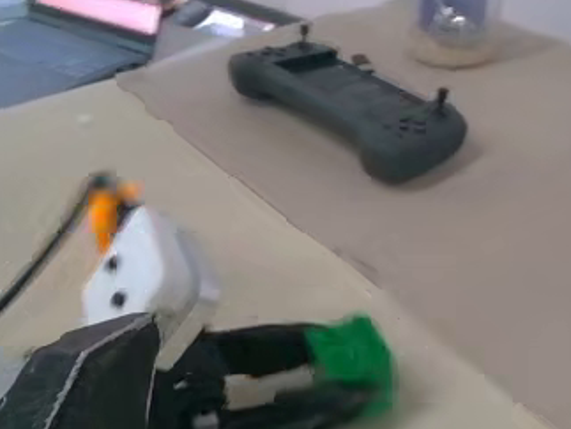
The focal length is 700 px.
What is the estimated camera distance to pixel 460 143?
19.98 inches

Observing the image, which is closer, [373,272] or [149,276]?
[149,276]

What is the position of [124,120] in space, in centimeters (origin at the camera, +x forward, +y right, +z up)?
(58.0, -12.8, 7.5)

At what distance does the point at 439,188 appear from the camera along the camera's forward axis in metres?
0.482

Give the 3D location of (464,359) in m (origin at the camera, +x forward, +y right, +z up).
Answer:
(0.344, 0.090, -0.073)

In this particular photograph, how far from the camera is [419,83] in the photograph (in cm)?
64.0

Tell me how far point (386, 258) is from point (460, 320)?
66 millimetres

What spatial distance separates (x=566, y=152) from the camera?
0.519m

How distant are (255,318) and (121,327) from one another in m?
0.285

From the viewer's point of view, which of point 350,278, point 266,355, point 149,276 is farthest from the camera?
point 350,278

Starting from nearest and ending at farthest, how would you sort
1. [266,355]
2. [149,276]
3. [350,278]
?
[149,276]
[266,355]
[350,278]

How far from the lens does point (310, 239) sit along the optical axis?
434 mm

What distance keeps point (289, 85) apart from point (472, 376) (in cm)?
30.3

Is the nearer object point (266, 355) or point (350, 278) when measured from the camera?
point (266, 355)

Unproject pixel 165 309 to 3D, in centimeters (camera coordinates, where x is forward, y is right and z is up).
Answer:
(24.0, -4.0, -3.3)

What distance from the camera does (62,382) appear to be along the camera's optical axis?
0.073 metres

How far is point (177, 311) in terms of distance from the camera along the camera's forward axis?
242mm

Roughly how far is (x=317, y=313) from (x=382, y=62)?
0.372 meters

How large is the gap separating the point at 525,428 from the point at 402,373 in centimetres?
6.4

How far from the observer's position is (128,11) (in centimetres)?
116.2

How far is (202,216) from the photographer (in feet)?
1.506

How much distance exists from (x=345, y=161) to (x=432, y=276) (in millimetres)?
144

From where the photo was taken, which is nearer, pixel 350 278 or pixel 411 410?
pixel 411 410
